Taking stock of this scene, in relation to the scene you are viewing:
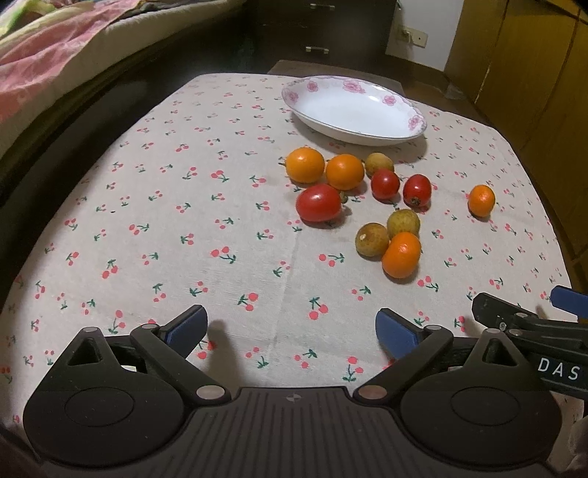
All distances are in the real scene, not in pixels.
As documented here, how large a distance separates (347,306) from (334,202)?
80mm

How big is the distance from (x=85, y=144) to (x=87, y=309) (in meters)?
0.226

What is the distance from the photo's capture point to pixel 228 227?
219 millimetres

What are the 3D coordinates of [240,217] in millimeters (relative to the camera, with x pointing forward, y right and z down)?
(226, -44, -25)

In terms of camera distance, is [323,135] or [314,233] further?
[323,135]

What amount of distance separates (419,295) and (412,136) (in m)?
0.175

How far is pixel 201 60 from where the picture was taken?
546 mm

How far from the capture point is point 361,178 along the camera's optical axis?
0.792ft

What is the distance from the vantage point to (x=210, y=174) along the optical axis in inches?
9.98

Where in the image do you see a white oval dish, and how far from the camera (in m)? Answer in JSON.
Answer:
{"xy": [382, 97], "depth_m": 0.355}

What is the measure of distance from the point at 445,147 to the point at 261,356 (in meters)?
0.356

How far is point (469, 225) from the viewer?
24.5cm

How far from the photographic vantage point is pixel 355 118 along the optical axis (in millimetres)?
335

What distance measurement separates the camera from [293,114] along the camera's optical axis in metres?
0.336

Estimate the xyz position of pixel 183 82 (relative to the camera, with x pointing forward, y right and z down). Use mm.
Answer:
(487, -240, -362)

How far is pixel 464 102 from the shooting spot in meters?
1.014

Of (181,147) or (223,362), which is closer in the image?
(223,362)

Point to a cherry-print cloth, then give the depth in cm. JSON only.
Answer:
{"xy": [184, 221], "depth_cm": 21.9}
